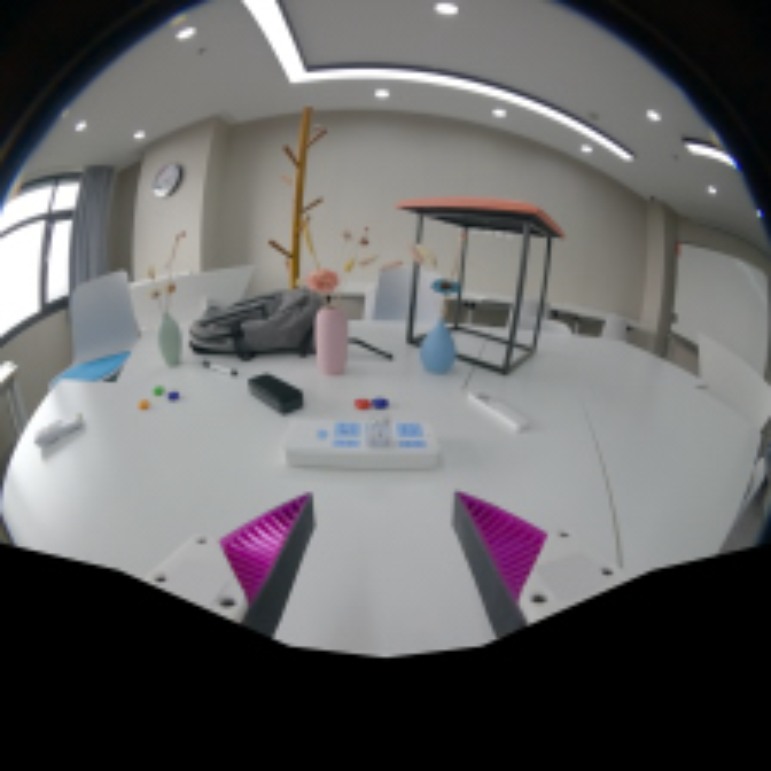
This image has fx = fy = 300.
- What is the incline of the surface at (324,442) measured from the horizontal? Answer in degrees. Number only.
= 3
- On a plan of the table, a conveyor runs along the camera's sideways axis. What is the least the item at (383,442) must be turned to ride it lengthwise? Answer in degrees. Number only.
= 4
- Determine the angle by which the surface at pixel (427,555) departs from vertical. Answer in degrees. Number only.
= 90
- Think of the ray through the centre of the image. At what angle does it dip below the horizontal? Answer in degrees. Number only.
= 24
